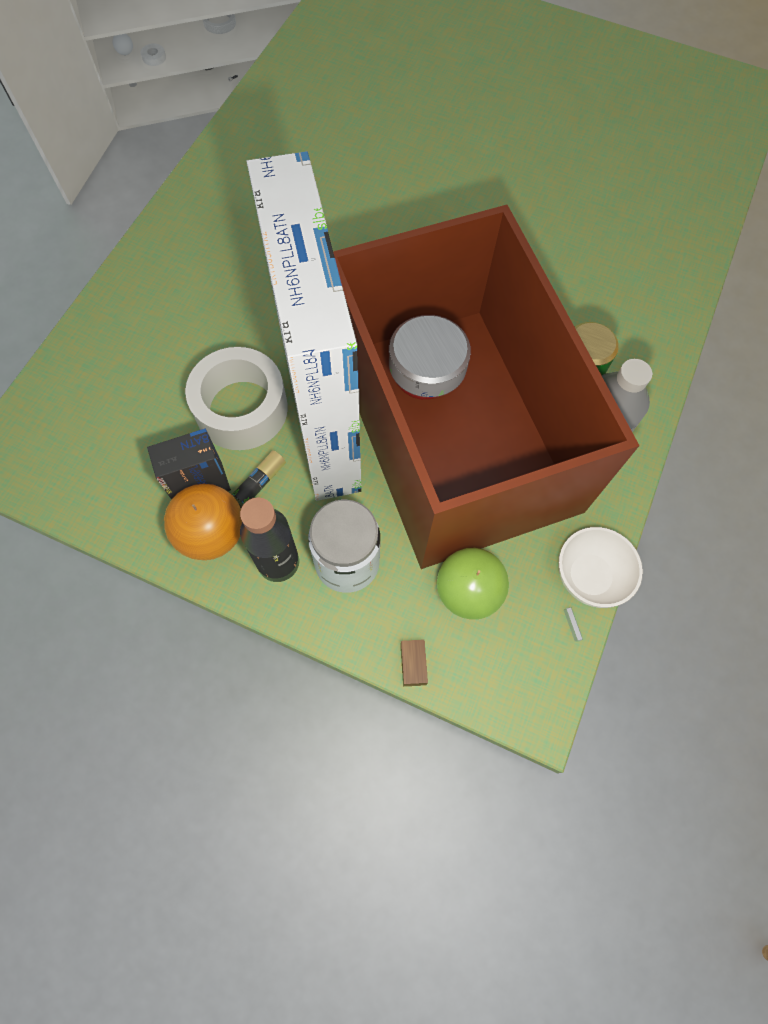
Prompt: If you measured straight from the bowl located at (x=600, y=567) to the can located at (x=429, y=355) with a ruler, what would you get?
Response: 11.7 inches

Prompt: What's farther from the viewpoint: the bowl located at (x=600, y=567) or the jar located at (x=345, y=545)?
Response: the bowl

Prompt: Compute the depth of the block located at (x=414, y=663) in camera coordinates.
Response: 27.2 inches

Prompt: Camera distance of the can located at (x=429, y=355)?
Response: 27.8 inches

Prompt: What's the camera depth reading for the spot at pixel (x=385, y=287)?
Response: 29.8 inches

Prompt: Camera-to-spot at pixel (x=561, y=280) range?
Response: 35.2 inches

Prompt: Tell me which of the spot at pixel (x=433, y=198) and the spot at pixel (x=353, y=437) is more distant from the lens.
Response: the spot at pixel (x=433, y=198)

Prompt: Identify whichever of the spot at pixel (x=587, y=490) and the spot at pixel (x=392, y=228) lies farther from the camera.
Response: the spot at pixel (x=392, y=228)

